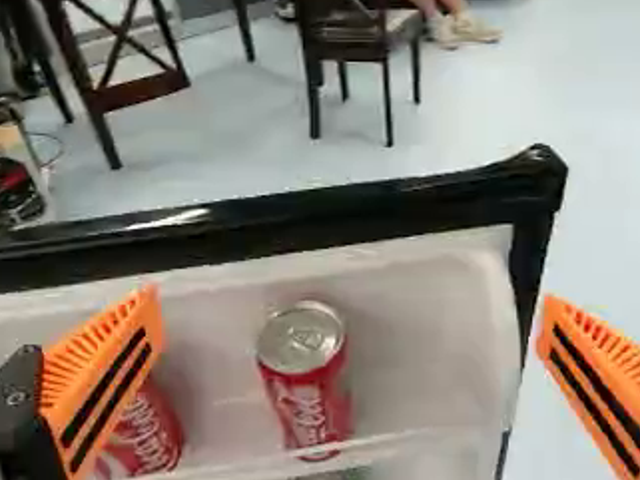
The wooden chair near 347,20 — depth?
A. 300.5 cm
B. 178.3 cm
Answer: B.
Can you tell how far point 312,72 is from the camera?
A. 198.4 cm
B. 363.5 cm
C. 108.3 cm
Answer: A.
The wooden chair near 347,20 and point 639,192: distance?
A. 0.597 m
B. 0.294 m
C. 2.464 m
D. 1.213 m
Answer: D.
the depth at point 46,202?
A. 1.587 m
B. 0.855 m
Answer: A.
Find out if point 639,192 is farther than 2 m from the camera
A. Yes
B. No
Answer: B.
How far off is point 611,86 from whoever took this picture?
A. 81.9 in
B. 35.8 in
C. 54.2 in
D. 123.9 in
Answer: A.
